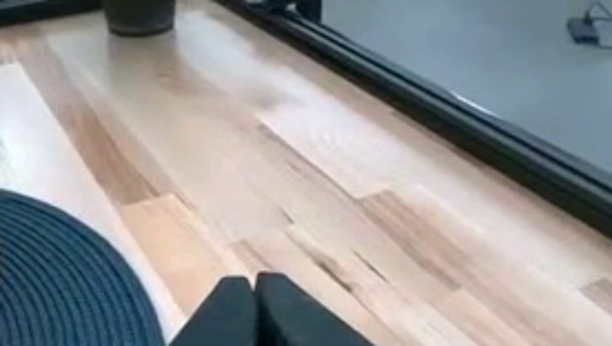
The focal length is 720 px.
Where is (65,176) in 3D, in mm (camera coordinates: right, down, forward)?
(-153, 2, 439)

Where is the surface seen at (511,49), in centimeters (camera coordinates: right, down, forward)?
(78.0, -47.9, 297.8)

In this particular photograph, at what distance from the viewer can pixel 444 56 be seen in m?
2.897

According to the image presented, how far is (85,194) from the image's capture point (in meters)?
0.422

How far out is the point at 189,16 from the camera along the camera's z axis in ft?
2.346

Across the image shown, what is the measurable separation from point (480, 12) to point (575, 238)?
3.081 meters

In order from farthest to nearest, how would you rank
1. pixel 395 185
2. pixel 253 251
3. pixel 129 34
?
pixel 129 34, pixel 395 185, pixel 253 251

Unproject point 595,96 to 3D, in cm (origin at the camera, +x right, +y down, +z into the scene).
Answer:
(95.5, -25.6, 261.0)

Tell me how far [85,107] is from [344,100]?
0.196 metres

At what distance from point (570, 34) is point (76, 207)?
2.997 meters

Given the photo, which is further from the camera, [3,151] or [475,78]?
[475,78]

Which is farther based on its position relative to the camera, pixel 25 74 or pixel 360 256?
pixel 25 74

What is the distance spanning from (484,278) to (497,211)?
64 millimetres

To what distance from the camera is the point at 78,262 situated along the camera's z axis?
36.2 cm

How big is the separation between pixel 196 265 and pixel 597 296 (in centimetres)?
19.4

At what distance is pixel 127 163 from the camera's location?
45.7 cm

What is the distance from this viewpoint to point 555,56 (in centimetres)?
291.7

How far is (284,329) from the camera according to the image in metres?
0.085

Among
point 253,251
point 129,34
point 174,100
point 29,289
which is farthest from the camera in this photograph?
point 129,34

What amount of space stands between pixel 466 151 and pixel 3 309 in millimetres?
304

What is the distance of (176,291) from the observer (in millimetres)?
350

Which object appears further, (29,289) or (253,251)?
(253,251)

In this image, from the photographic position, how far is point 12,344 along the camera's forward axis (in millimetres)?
307
